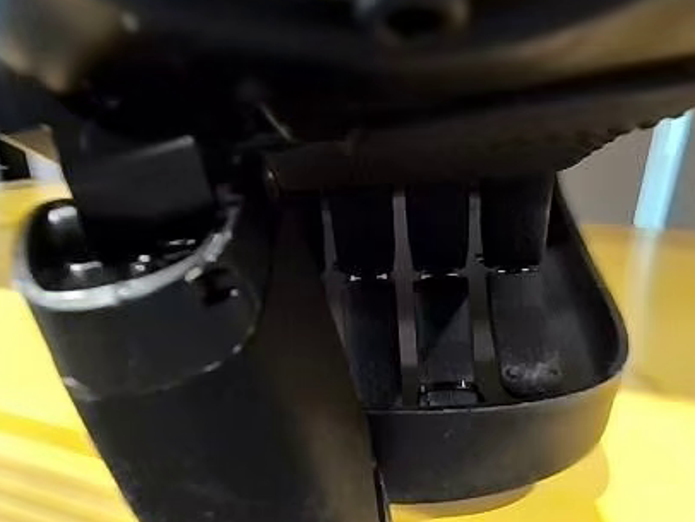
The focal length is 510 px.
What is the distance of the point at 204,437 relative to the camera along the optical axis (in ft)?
0.198

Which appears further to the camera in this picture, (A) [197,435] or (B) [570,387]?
(B) [570,387]

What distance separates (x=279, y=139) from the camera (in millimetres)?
64

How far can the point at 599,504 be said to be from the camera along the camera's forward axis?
11.3cm

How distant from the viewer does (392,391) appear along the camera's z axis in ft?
0.316

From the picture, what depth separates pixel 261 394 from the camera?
61 millimetres

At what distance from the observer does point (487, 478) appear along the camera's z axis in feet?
0.292

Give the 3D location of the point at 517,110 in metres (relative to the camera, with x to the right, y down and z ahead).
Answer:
(0.018, -0.016, 0.056)

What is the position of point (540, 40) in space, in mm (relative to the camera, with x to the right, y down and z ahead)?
(18, -20, 49)

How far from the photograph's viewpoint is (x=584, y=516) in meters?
0.109

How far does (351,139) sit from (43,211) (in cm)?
3.7

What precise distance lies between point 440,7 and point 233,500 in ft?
0.195

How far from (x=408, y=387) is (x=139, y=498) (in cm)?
5.0

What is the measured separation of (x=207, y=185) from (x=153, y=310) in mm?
16

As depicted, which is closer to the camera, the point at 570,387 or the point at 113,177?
the point at 113,177

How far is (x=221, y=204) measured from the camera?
63mm

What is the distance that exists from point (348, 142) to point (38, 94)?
0.111ft

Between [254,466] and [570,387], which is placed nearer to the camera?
[254,466]

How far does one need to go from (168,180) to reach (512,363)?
0.069 m

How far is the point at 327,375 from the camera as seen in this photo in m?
0.070

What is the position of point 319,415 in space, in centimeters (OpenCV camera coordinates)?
(-0.4, 2.1, 6.8)
